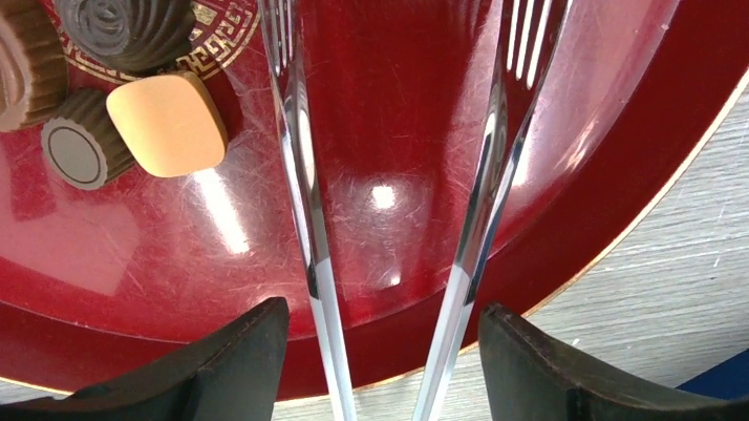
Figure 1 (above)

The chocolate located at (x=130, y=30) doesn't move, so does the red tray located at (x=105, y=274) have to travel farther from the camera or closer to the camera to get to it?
closer
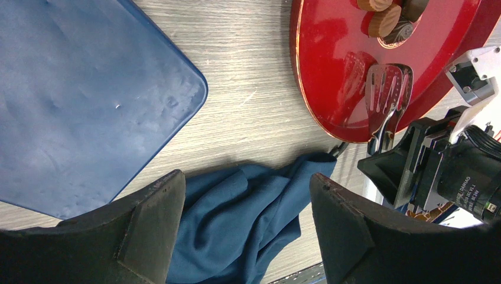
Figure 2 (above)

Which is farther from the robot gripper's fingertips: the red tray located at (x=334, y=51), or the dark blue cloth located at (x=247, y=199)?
the red tray
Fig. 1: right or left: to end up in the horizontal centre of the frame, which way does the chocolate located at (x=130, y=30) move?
right
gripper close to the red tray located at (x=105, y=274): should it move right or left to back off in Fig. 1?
right
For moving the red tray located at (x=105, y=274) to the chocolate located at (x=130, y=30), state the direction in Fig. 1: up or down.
up
